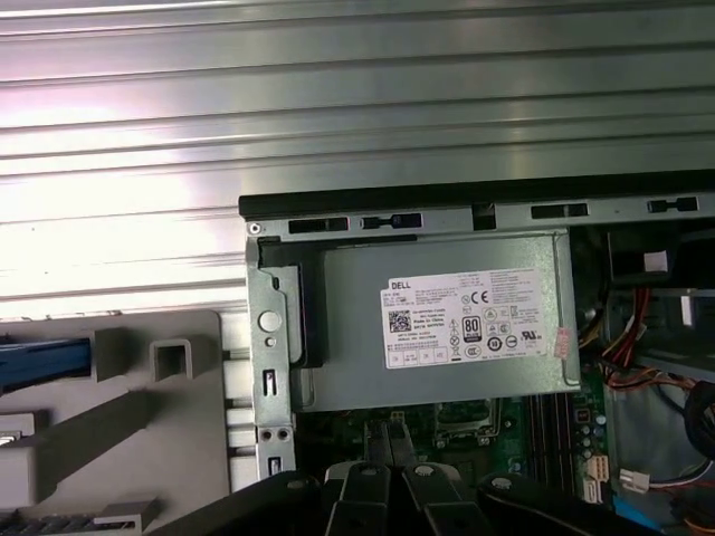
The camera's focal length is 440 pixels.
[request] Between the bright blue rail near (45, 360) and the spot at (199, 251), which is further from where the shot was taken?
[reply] the spot at (199, 251)
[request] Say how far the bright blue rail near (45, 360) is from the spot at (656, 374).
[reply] 17 inches
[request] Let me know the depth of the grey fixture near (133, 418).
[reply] 13 inches
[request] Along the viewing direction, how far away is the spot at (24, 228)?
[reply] 14 inches
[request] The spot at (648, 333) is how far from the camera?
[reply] 14 inches
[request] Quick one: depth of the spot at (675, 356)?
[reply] 13 inches
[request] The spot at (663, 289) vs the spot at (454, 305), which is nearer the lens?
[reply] the spot at (454, 305)
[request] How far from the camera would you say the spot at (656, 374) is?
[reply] 13 inches
